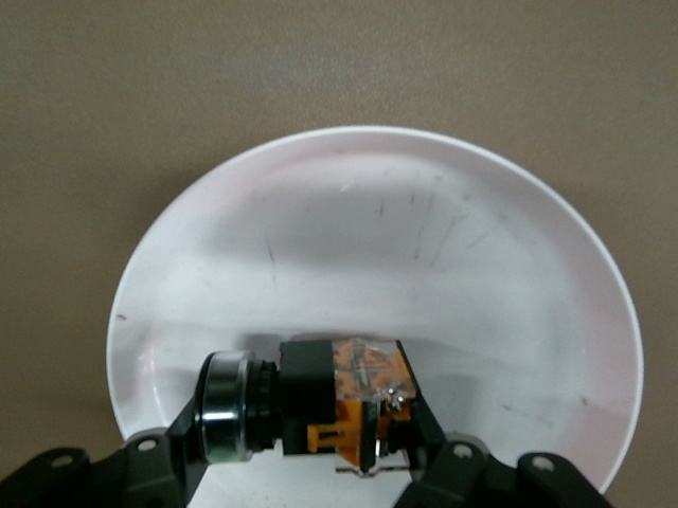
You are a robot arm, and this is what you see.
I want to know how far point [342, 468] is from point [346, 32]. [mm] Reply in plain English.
I'd say 138mm.

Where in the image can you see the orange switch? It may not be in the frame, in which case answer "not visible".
[339, 400]

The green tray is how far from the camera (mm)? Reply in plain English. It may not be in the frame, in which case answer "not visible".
not visible

